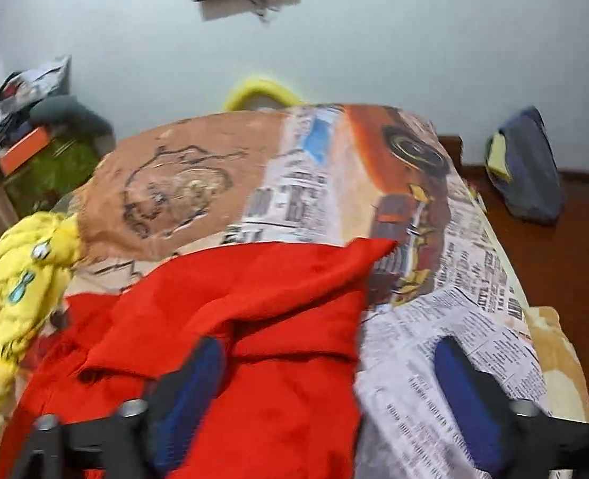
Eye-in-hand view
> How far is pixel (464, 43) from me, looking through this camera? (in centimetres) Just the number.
102.2
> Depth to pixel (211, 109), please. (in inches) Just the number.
55.4
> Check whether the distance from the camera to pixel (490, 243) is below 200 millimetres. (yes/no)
no
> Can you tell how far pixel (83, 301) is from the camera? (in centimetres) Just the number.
43.8
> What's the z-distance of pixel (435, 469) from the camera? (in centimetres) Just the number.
18.6
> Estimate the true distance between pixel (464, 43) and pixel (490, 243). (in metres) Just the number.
1.097
